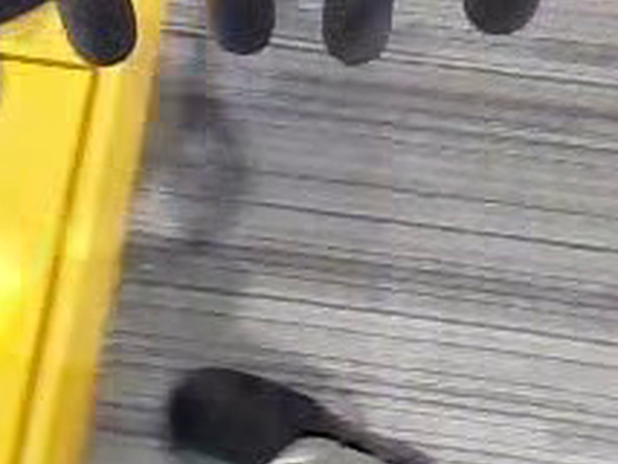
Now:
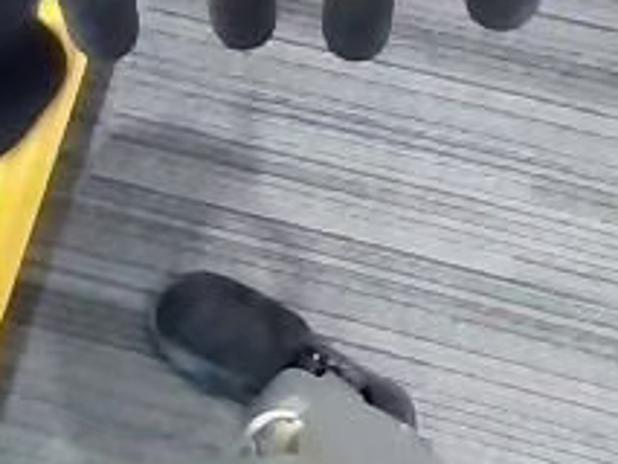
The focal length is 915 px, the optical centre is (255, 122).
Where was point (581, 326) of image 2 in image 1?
out of view
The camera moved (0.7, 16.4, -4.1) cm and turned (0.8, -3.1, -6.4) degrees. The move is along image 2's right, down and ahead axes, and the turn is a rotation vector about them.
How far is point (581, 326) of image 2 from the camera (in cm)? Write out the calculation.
Match in image 1: out of view, so can't triangulate
Depth by eye ≈ 53.9 cm
